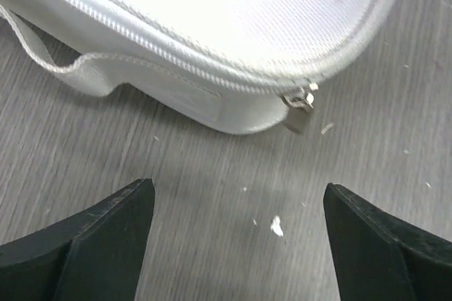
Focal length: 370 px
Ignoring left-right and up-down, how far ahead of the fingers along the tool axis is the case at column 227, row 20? ~2.5 cm.
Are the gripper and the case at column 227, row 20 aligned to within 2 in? No.
